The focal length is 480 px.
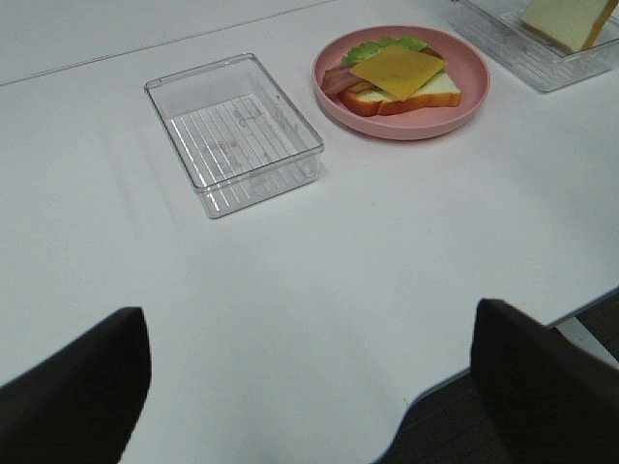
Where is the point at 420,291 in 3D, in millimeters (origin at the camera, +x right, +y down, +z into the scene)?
(96, 69, 409)

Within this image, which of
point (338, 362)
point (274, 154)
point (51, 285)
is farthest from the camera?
point (274, 154)

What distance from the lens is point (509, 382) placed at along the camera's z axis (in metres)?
0.103

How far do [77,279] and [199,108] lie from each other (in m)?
0.253

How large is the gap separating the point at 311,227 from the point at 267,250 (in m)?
0.049

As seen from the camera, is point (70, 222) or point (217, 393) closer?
point (217, 393)

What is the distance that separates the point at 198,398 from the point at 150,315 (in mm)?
85

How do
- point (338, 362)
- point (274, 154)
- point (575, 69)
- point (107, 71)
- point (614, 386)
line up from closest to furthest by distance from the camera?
point (614, 386) < point (338, 362) < point (274, 154) < point (575, 69) < point (107, 71)

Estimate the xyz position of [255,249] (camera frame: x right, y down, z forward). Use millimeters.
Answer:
(-48, 36, 442)

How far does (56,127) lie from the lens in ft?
1.843

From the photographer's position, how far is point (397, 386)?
35.7 cm

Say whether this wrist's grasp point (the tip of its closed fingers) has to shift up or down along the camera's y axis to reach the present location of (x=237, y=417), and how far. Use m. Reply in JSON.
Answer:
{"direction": "down", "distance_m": 0.116}

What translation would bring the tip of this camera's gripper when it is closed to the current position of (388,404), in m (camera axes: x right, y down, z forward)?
(0.058, 0.109, 0.227)

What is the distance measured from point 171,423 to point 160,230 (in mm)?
182

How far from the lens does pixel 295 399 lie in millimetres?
352

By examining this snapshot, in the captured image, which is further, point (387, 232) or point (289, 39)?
point (289, 39)

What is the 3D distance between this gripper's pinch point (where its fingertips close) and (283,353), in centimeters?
26.7

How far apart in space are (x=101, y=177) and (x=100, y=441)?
456 millimetres

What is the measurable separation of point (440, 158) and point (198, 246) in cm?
27.2

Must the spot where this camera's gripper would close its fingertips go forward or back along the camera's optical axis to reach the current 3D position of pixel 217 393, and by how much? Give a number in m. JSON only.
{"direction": "forward", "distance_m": 0.235}

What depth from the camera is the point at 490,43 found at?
63.5 centimetres

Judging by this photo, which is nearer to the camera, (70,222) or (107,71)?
(70,222)

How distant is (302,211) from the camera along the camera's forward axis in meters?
0.472

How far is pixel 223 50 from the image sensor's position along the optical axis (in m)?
0.666

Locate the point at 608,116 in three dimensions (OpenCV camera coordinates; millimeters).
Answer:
(350, -110, 559)

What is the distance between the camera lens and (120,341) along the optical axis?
10.3 centimetres

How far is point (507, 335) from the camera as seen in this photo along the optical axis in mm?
102
